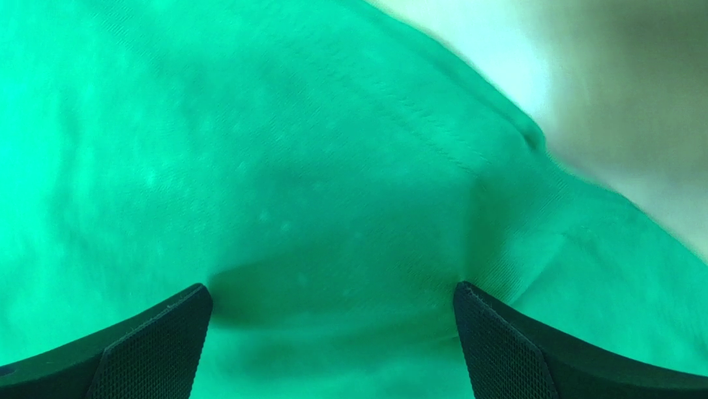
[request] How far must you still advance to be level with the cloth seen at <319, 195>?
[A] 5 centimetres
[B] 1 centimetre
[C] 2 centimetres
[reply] C
